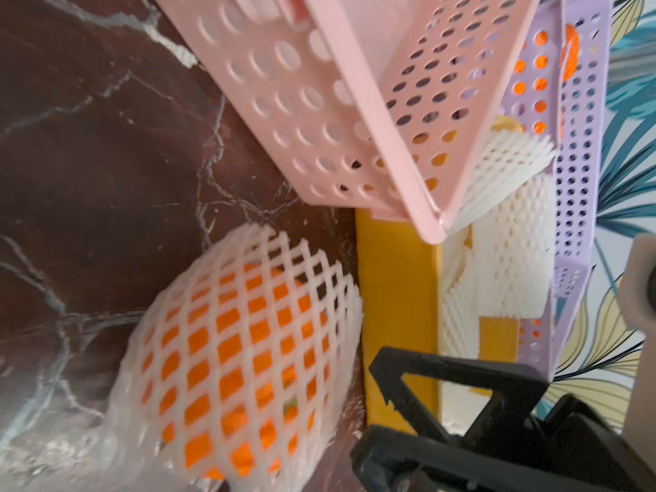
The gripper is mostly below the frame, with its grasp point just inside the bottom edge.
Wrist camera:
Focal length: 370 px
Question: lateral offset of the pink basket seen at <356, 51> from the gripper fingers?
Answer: 0.9 cm to the right

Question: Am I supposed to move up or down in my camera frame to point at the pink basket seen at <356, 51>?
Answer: up

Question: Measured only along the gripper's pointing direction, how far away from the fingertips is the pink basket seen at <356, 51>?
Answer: 5.0 cm

